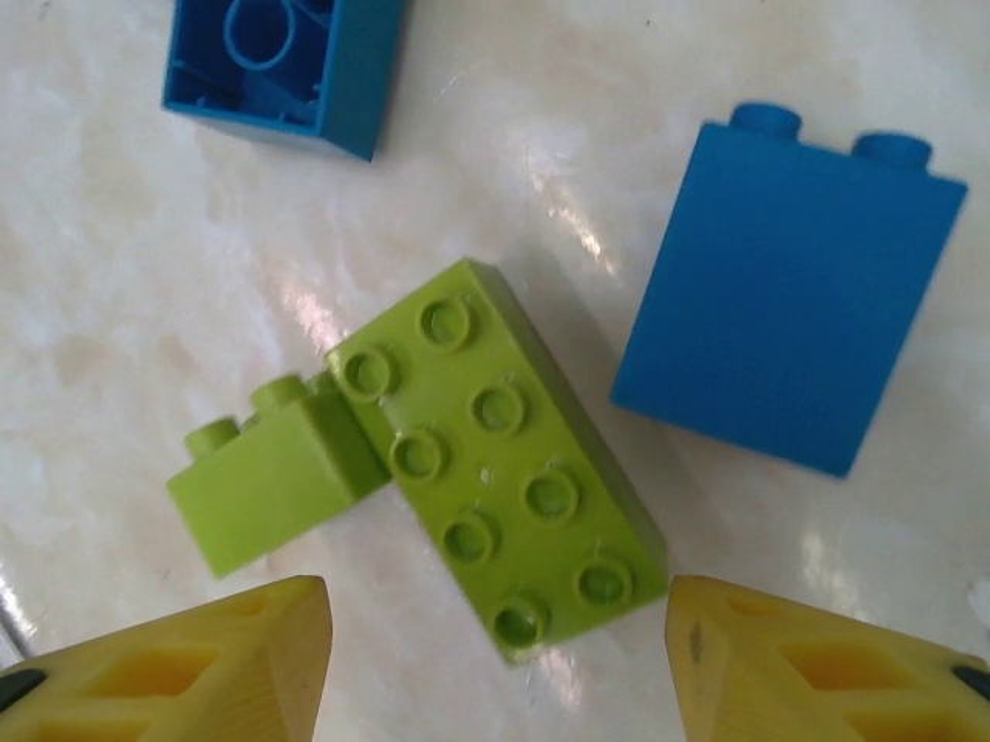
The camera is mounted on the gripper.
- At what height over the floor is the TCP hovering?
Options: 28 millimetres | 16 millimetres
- 28 millimetres
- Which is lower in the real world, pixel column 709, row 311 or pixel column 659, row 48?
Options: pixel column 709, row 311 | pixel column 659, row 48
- pixel column 659, row 48
